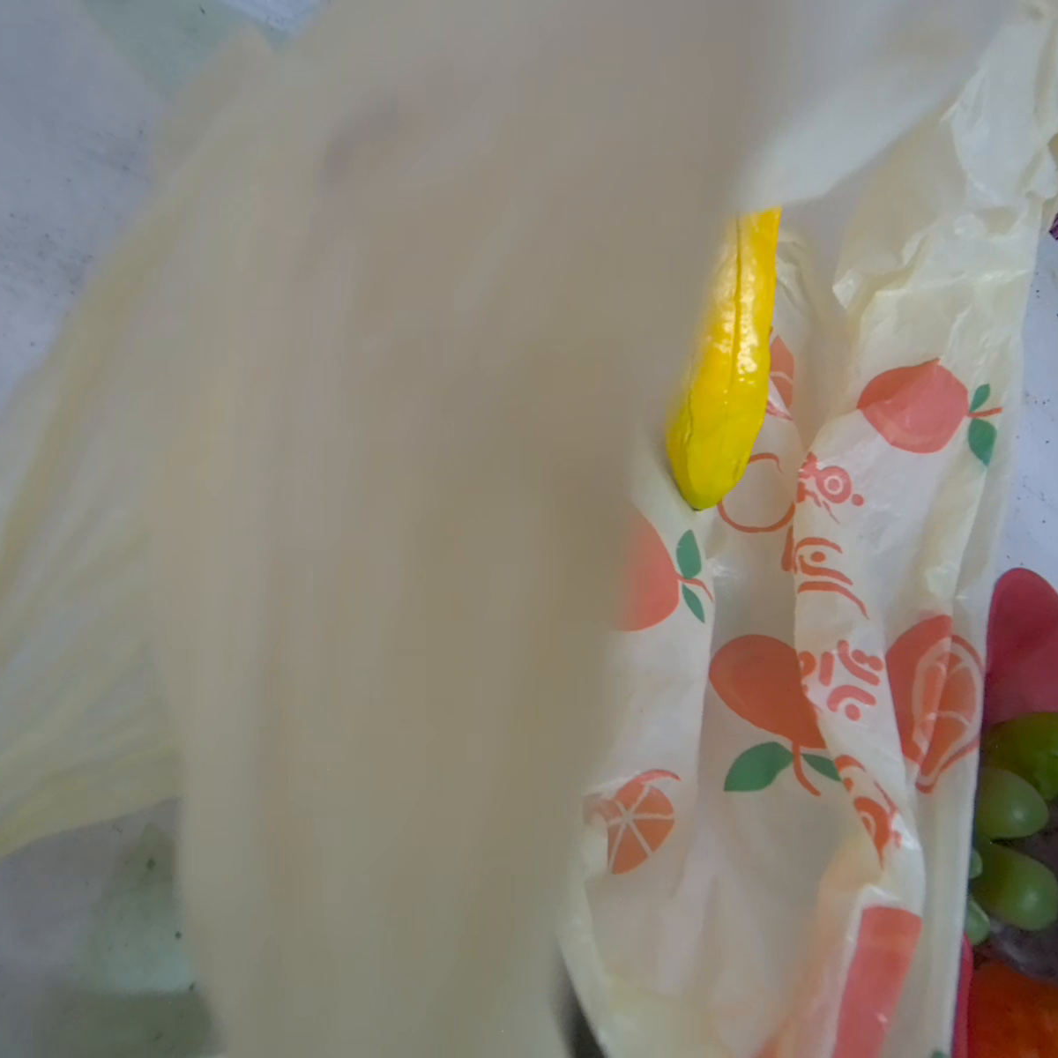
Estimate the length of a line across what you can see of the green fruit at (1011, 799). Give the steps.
Actual span ≈ 2.2 cm
Endpoints: (1009, 838), (1014, 773)
Apparent span = sqrt((1014 - 1009)^2 + (838 - 773)^2) = 65 px
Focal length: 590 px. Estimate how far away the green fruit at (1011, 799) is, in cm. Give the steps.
Depth = focal length * actual span / apparent span = 590 * 2.2 / 65 = 20.0 cm
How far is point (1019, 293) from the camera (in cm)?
22.6
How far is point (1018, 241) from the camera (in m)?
0.22
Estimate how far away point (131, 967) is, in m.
0.12
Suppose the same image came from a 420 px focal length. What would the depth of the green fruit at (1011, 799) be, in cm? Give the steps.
Depth = focal length * actual span / apparent span = 420 * 2.2 / 65 = 14.2 cm
